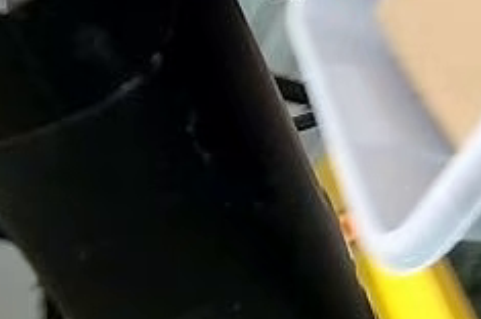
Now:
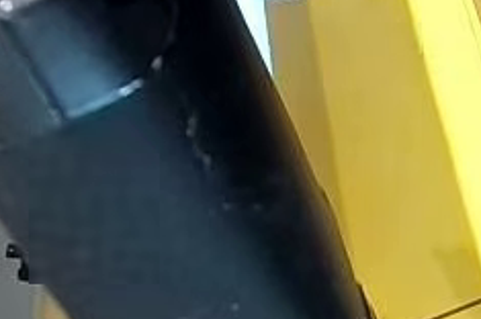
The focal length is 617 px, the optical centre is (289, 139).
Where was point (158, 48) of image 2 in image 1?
on the gripper
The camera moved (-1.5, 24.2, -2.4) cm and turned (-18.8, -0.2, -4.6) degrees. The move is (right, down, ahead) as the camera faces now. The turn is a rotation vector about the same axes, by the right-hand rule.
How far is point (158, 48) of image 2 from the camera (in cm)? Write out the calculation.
Same point in image 1: it moves with the camera, so can't triangulate
Estimated depth ≈ 5.5 cm
